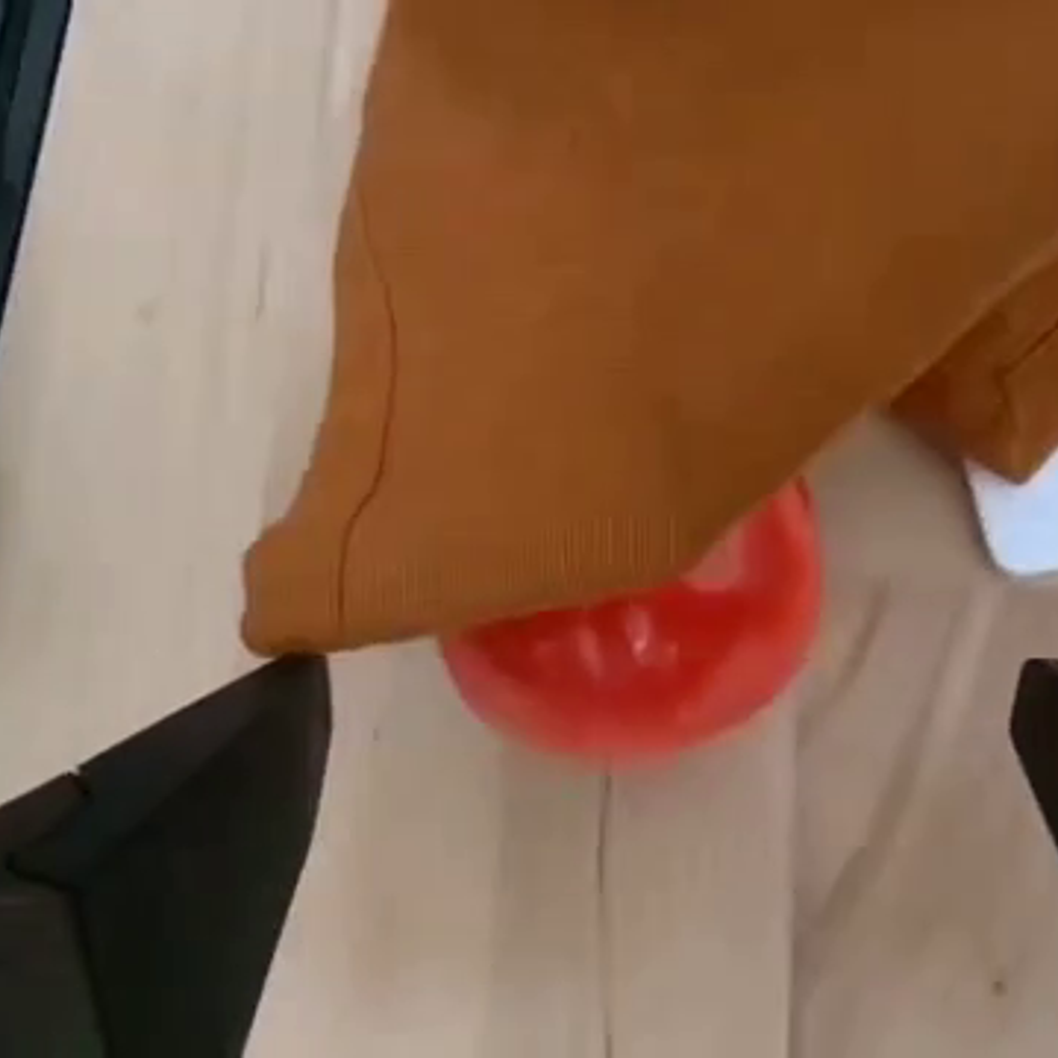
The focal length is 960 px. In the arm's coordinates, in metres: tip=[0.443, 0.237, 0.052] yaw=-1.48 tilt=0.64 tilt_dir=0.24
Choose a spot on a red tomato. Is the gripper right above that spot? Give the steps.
Red tomato: at (645, 648)
Going straight down, the gripper lands at: (669, 702)
Gap right in the picture ≈ -0.003 m
Gap up in the picture ≈ 0.005 m
Picture right, in the arm's axes = (cos(yaw), sin(yaw)) = (cos(-1.48), sin(-1.48)) = (0.091, -0.996)
Picture up, in the arm's axes = (-sin(yaw), cos(yaw)) = (0.996, 0.091)
Move = gap right × picture right + gap up × picture up = -0.003 × (0.091, -0.996) + 0.005 × (0.996, 0.091) = (0.005, 0.003) m
New position = tip + move = (0.443, 0.237) + (0.005, 0.003) = (0.448, 0.240) m
Distance to move = √(0.005² + 0.003²) = 0.006 m
Lined up (within 0.02 m)? 0.006 < 0.02, so yes
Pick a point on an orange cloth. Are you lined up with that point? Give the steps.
Orange cloth: at (824, 239)
Going straight down, the gripper lands at: (669, 702)
Gap right in the picture ≈ 0.015 m
Gap up in the picture ≈ 0.035 m
Picture right, in the arm's axes = (cos(yaw), sin(yaw)) = (cos(-1.48), sin(-1.48)) = (0.091, -0.996)
Picture up, in the arm's axes = (-sin(yaw), cos(yaw)) = (0.996, 0.091)
Move = gap right × picture right + gap up × picture up = 0.015 × (0.091, -0.996) + 0.035 × (0.996, 0.091) = (0.036, -0.012) m
New position = tip + move = (0.443, 0.237) + (0.036, -0.012) = (0.479, 0.225) m
Distance to move = √(0.036² + (-0.012)²) = 0.038 m
Lined up (within 0.02 m)? 0.038 ≥ 0.02, so no
